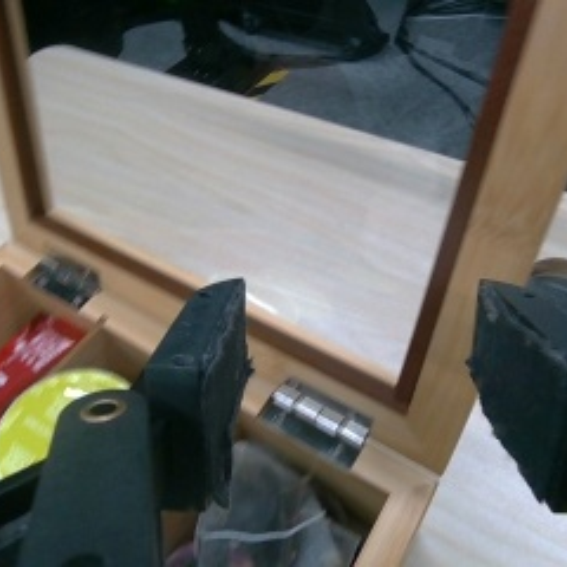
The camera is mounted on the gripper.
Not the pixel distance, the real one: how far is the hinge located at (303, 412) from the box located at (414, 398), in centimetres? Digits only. 4.4
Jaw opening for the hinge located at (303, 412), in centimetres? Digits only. 1.7
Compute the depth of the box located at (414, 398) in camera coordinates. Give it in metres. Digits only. 0.163
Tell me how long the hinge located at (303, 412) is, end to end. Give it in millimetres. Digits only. 38
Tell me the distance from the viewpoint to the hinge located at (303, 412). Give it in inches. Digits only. 7.3
